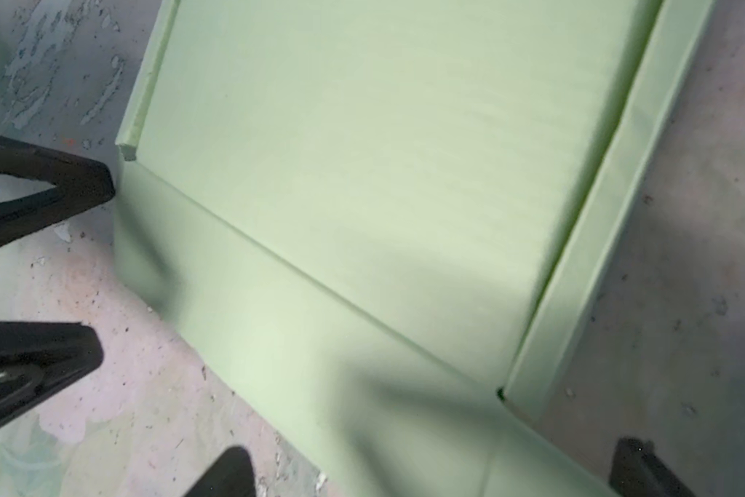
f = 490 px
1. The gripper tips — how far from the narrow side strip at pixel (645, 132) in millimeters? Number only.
74
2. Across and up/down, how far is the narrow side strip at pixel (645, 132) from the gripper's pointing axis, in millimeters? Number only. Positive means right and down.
43, -55
